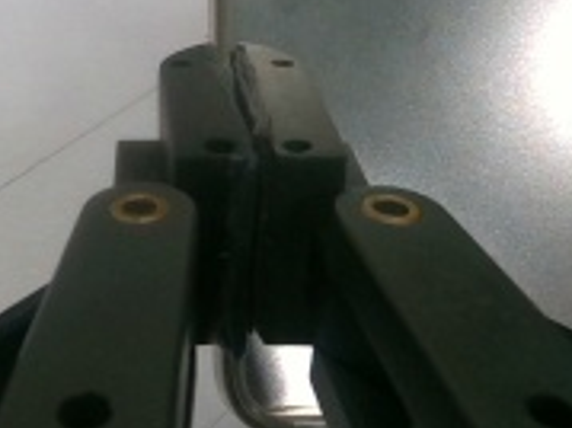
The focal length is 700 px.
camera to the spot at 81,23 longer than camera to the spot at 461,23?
yes
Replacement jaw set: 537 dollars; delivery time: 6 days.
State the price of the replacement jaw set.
537 dollars
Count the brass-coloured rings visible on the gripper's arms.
Two
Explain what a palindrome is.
A palindrome is a word or phrase that reads the same forwards and backwards.
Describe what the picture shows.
A dark robotic gripper with its jaws together is seen from close up, above a pale surface on the left and a shiny grey surface on the right.
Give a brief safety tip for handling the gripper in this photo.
Keep fingers clear of the jaws
